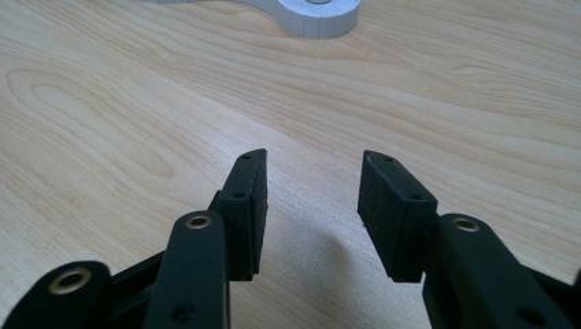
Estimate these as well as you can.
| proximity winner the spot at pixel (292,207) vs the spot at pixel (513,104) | The spot at pixel (292,207). |
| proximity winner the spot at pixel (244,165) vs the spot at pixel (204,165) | The spot at pixel (244,165). |
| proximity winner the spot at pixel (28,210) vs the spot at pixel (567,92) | The spot at pixel (28,210). |
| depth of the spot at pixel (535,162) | 147mm. |
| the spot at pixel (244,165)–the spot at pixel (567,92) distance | 204mm. |
